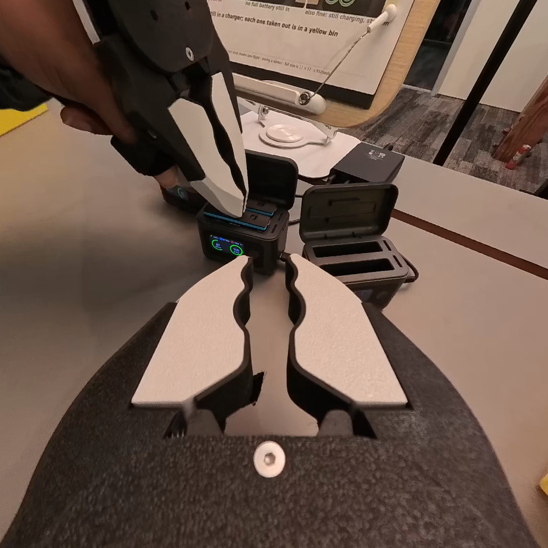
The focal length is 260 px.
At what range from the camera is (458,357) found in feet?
0.686

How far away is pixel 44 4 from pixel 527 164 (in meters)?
2.874

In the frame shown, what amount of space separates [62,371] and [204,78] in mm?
219

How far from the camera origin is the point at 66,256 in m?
0.252

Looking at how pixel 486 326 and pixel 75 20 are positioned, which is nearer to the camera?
pixel 75 20

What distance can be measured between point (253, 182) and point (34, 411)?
9.08 inches

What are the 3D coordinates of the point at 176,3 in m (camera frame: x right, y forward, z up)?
(-0.049, 0.131, 0.135)

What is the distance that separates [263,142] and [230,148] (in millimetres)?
272

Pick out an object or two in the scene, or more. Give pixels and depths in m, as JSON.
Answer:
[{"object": "table", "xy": [75, 301], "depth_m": 0.220}]

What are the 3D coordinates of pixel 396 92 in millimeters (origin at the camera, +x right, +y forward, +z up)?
(112, 243, 165)

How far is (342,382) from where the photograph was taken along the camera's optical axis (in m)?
0.068

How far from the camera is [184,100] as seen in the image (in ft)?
0.470

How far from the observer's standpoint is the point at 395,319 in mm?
228

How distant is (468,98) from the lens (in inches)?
44.11

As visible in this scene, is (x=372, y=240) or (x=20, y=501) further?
(x=372, y=240)

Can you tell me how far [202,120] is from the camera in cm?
15.7

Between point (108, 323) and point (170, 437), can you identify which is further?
point (108, 323)

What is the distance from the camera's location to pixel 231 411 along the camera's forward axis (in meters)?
0.074
